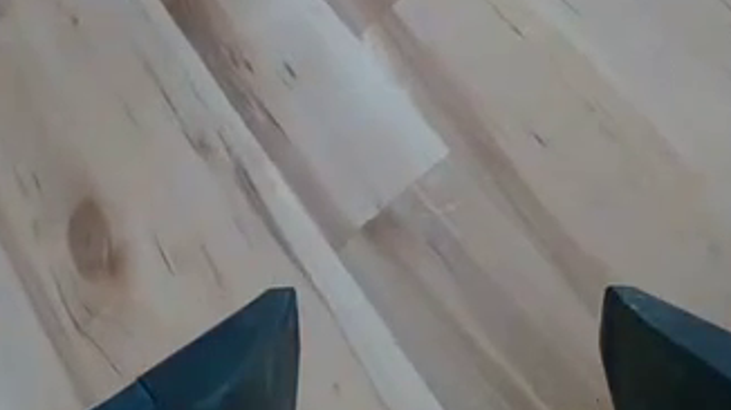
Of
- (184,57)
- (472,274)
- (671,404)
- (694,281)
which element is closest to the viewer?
(671,404)

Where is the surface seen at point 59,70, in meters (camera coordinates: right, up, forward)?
(-0.111, 0.049, 0.268)

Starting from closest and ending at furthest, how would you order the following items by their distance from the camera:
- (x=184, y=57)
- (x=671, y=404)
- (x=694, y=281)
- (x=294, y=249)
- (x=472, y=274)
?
(x=671, y=404) < (x=694, y=281) < (x=472, y=274) < (x=294, y=249) < (x=184, y=57)

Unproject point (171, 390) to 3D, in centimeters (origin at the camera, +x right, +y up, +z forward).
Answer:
(-1.9, -1.8, 7.4)

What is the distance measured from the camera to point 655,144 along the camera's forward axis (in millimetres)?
184

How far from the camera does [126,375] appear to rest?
227 mm

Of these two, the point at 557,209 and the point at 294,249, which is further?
the point at 294,249

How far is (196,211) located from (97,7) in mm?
94

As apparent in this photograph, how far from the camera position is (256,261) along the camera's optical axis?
22.0cm

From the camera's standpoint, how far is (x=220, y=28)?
24.5cm

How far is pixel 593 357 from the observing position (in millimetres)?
178

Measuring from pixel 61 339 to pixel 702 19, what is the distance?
0.215m

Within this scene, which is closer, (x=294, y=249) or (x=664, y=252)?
(x=664, y=252)

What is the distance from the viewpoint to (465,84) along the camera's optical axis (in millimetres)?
207

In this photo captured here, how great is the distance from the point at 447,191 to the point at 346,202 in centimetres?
3.0

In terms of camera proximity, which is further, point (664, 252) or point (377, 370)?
point (377, 370)

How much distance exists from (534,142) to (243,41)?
4.07 inches

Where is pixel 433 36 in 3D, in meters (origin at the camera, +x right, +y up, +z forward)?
(0.020, 0.050, 0.214)

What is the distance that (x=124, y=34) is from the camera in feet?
0.855

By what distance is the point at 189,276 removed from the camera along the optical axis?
227 mm

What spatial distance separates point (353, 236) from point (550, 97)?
0.221 feet

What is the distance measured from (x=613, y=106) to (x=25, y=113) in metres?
0.205

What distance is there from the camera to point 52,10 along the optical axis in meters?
0.277
